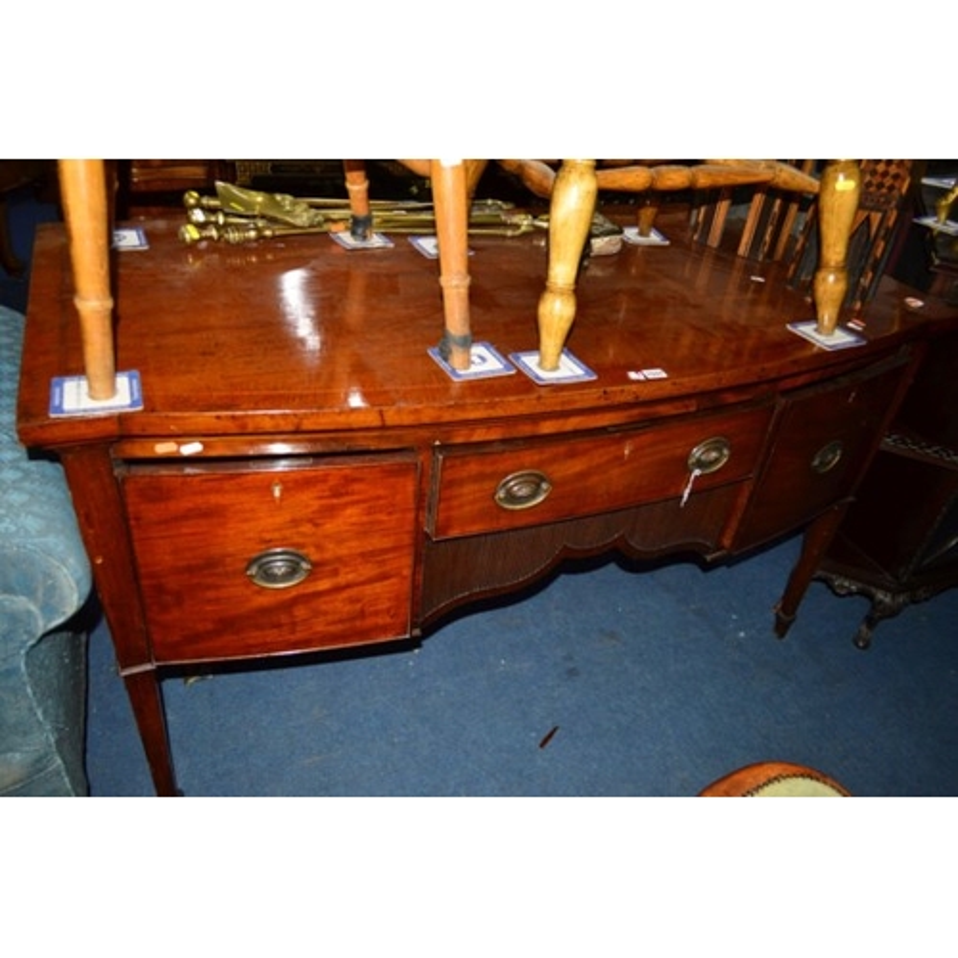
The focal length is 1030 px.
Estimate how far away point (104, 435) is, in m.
1.225
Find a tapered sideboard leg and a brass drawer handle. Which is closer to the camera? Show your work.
Tapered sideboard leg: at (807, 566), depth ≈ 233.3 cm
Brass drawer handle: at (278, 568), depth ≈ 140.9 cm
Depths: 140.9 < 233.3
Answer: brass drawer handle
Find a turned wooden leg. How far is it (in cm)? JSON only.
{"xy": [91, 267], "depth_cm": 118.9}
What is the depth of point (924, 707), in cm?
237.4
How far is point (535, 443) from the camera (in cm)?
143.7
